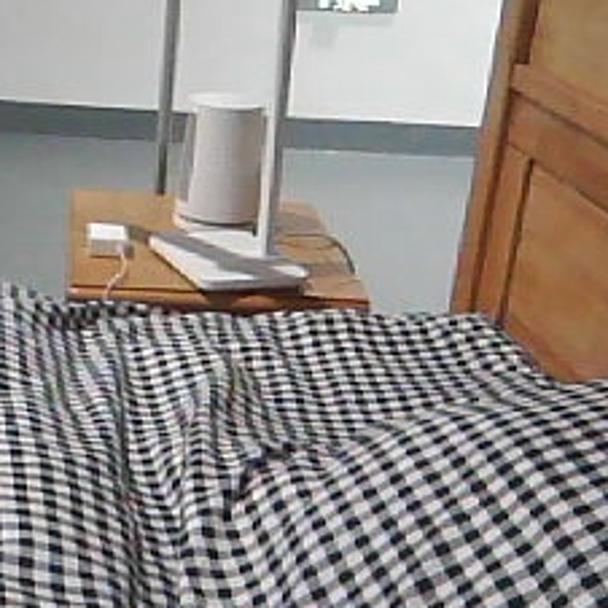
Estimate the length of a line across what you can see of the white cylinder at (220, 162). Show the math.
Physical size ≈ 18.4 cm
Edges: (216, 224), (226, 95)
Size in pixels = √((226 - 216)² + (224 - 95)²) = 129 px
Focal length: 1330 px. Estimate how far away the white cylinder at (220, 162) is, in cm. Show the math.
Distance from the camera = focal length × physical size / size in pixels = 1330 × 18.4 / 129 = 189.7 cm
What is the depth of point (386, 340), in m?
1.49
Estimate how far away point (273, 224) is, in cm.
182.5
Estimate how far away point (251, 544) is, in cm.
97.2
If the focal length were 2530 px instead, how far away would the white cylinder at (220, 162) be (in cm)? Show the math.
Distance from the camera = focal length × physical size / size in pixels = 2530 × 18.4 / 129 = 360.9 cm
